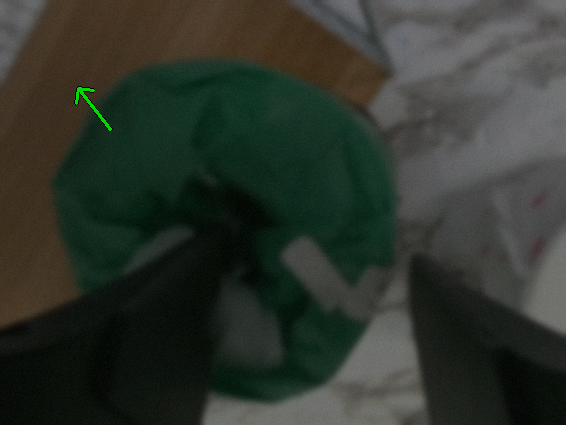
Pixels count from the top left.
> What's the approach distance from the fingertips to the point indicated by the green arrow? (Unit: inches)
6.0 inches.
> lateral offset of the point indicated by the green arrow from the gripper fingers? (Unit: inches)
Left 5.5 inches.
